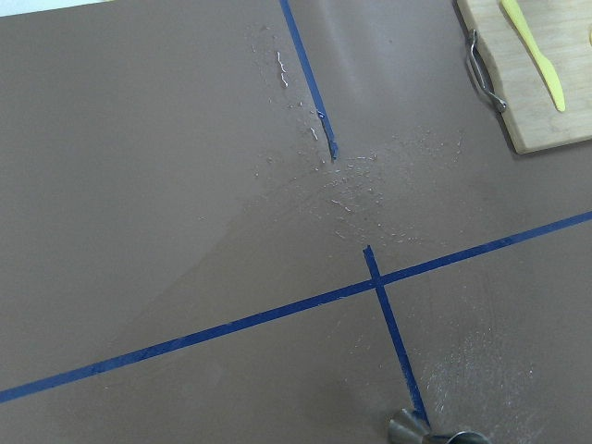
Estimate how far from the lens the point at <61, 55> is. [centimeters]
It's roughly 47.7 centimeters from the lens.
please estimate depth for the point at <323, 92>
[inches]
20.4 inches, roughly.
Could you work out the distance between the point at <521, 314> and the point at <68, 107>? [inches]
About 21.8 inches apart.
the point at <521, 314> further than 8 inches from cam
yes
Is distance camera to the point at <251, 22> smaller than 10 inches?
no
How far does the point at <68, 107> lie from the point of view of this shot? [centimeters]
It's about 46.4 centimeters away.
